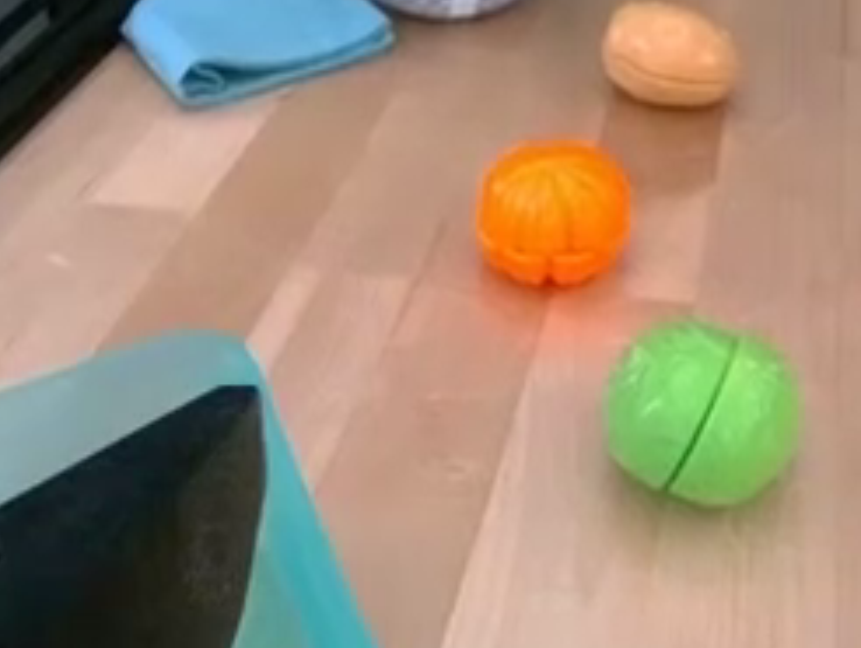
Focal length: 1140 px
the green ball breadth ... 5 centimetres
depth at the green ball ... 29 centimetres
